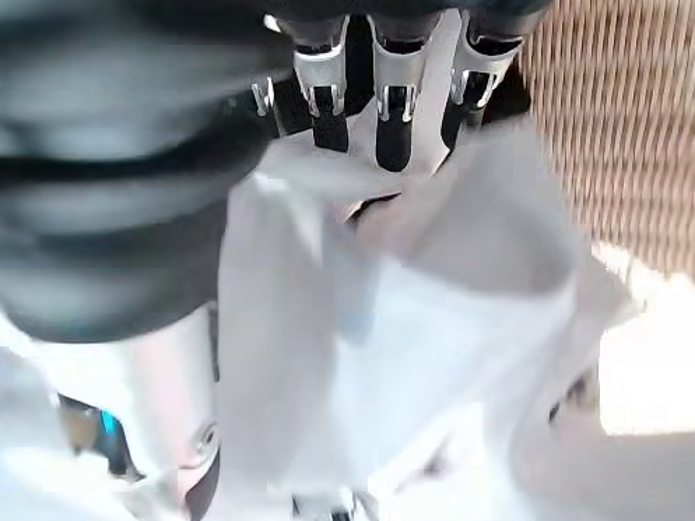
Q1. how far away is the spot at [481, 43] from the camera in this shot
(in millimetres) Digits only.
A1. 119

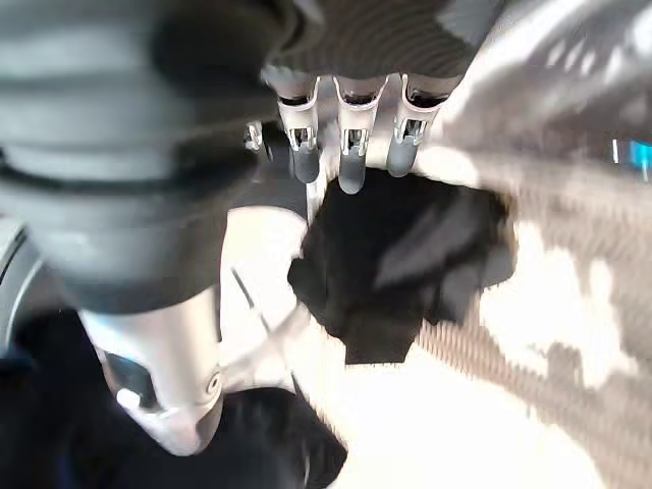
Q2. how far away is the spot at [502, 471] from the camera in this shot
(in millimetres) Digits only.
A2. 313

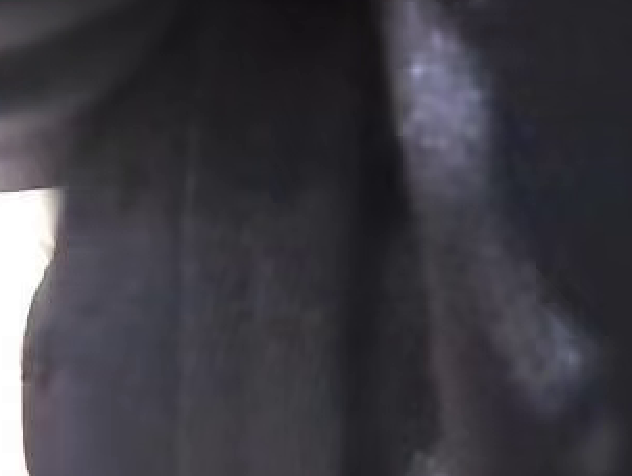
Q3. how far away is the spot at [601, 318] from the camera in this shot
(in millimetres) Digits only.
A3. 61

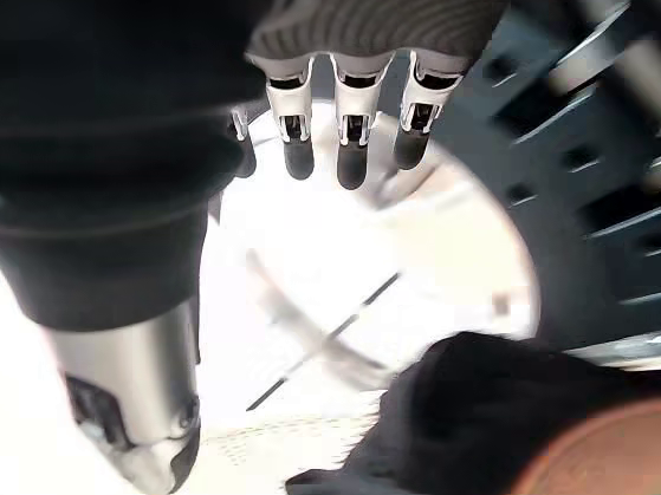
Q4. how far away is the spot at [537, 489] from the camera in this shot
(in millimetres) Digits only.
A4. 153

